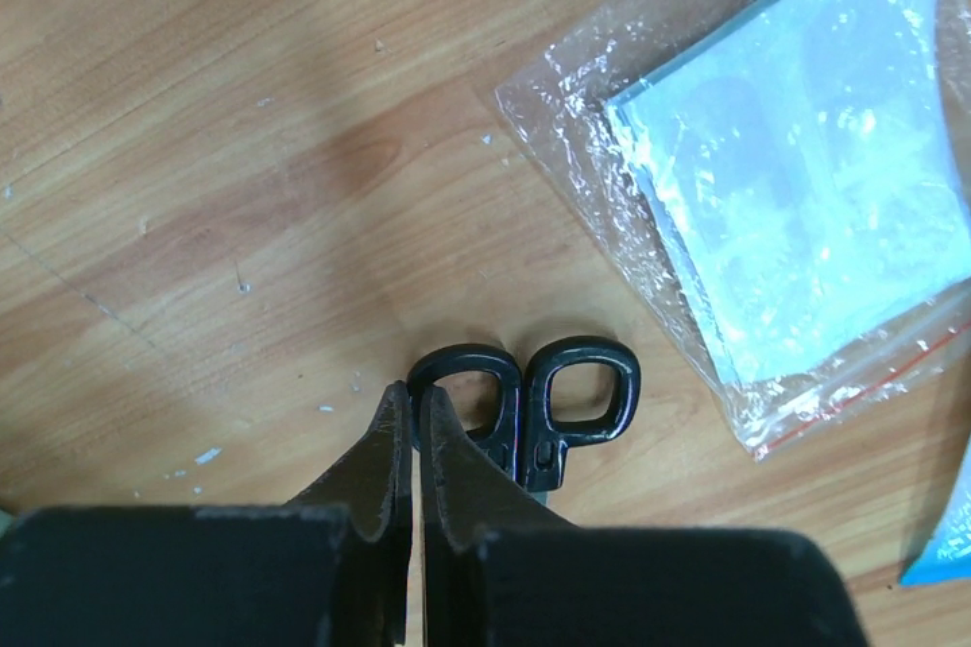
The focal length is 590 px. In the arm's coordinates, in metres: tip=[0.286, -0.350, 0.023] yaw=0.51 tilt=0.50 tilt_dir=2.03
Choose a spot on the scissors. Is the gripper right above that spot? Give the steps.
Scissors: pixel (525, 441)
Where the gripper would land: (416, 379)
Error right in the image ~ 0.030 m
Error up in the image ~ -0.016 m
Image right, in the arm's axes = (cos(yaw), sin(yaw)) = (cos(0.51), sin(0.51)) = (0.873, 0.488)
Image up, in the arm's axes = (-sin(yaw), cos(yaw)) = (-0.488, 0.873)
Move = error right * image right + error up * image up = 0.030 * (0.873, 0.488) + (-0.016) * (-0.488, 0.873) = (0.034, 0.001) m
New position = tip + move = (0.286, -0.350) + (0.034, 0.001) = (0.320, -0.349) m
Length of the move = sqrt(0.034**2 + 0.001**2) = 0.034 m
Lined up (within 0.02 m)? 0.034 >= 0.02, so no
